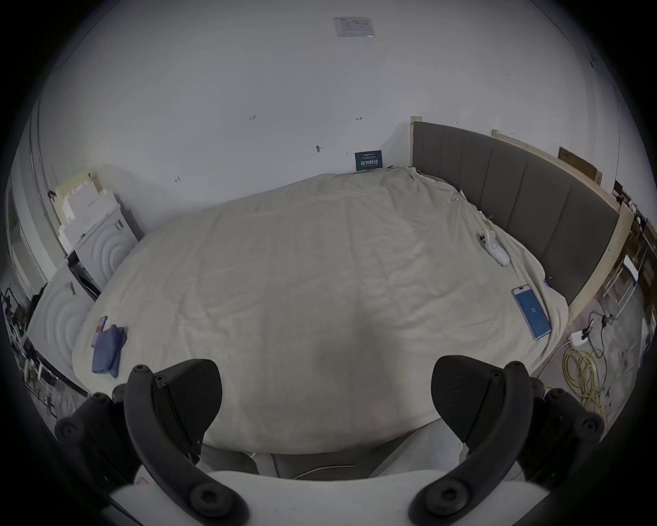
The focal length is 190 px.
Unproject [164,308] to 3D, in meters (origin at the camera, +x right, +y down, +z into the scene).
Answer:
(-0.522, 0.144, 0.465)

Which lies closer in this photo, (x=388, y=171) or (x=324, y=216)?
(x=324, y=216)

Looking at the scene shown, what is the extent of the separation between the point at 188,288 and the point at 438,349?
0.70 metres

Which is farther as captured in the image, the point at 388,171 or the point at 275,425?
the point at 388,171

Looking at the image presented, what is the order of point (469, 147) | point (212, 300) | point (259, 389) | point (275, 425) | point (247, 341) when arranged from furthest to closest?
point (469, 147) → point (212, 300) → point (247, 341) → point (259, 389) → point (275, 425)

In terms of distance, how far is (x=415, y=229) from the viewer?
557mm

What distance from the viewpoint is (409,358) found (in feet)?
1.03

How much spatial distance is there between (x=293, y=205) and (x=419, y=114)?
3.283 feet

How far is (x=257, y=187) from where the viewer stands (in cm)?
112.9

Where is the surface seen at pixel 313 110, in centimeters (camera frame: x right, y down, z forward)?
(-8.7, -85.8, 86.9)

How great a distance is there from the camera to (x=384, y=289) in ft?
1.42

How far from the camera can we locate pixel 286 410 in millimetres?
272

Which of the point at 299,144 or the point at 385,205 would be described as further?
the point at 299,144

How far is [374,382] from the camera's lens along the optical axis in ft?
0.97

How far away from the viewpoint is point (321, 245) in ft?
1.90

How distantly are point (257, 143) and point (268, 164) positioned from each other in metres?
0.15

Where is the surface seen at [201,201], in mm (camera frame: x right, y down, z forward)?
(-882, -425, 1115)

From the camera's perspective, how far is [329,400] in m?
0.28

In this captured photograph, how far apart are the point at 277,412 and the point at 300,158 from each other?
3.892 feet

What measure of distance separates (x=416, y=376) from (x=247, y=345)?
0.34 m

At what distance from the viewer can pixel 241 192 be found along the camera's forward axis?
113.2 centimetres

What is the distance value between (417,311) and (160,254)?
1.08 metres

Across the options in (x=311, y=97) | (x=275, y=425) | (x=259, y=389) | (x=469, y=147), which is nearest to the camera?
(x=275, y=425)
